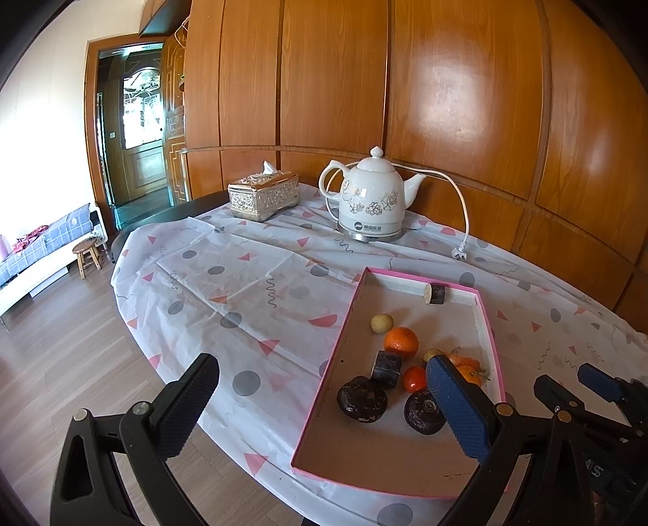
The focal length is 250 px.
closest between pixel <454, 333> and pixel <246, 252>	pixel <454, 333>
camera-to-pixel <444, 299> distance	325 millimeters
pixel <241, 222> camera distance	583 millimeters
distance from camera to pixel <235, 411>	219 millimeters
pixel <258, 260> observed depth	446 millimeters
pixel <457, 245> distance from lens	523 millimeters
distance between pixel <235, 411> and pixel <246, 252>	319 millimeters
